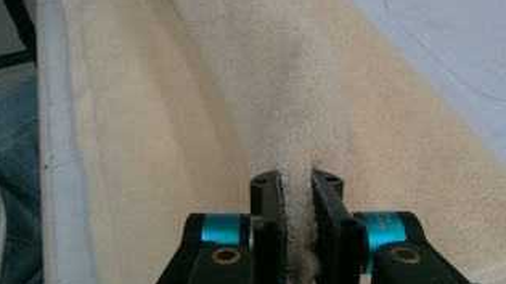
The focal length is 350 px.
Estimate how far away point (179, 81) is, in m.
0.248
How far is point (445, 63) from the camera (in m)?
0.246
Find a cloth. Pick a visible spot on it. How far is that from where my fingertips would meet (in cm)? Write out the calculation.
Where the fingertips would meet: at (284, 207), depth ≈ 11.2 cm
Cloth: at (235, 87), depth ≈ 18.6 cm
Forward = object depth - fingertip depth = 18.6 - 11.2 = 7.4 cm
Right of the fingertips ≈ -2.0 cm
Down from the fingertips ≈ -6.0 cm
Total distance = √(forward² + right² + down²) = √(7.4² + (-2.0)² + (-6.0)²) = 9.7 cm
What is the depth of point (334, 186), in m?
0.102
